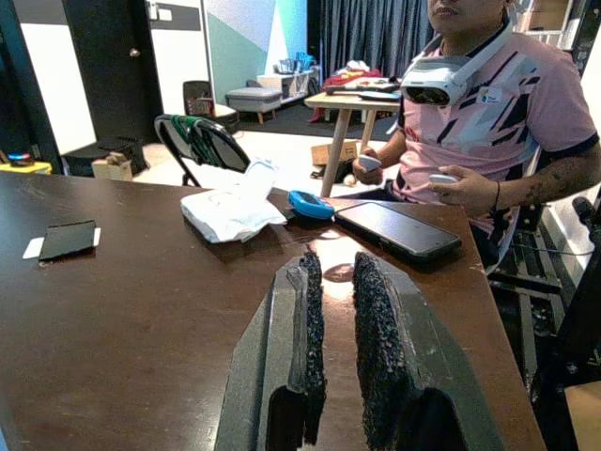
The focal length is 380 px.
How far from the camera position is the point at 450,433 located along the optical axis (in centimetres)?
6.2

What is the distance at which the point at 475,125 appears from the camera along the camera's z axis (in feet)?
2.641

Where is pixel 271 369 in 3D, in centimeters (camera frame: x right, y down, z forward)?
(-0.5, 2.7, 6.9)

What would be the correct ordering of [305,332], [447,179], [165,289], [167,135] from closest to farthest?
[305,332], [165,289], [447,179], [167,135]

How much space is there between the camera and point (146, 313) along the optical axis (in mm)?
358

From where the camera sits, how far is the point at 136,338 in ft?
1.073

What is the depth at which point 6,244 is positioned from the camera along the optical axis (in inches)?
18.77

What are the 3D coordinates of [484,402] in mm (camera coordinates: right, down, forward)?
(31, 31, 64)

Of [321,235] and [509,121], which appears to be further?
[509,121]

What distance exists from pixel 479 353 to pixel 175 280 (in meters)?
0.300

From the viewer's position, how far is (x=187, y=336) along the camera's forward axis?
328 millimetres

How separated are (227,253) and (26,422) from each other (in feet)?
0.799

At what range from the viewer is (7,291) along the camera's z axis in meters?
0.390

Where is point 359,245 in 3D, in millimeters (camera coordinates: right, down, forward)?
(71, 32, 469)

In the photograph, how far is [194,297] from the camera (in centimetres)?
37.9

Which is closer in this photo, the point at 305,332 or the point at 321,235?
the point at 305,332

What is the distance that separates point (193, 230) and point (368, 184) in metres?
0.573

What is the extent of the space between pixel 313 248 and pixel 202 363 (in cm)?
20.4

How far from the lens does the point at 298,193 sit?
0.546 meters

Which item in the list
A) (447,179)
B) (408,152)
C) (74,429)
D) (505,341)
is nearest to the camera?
(74,429)

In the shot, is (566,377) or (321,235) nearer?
(321,235)

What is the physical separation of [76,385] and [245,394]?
0.928 ft

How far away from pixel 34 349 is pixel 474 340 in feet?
1.209
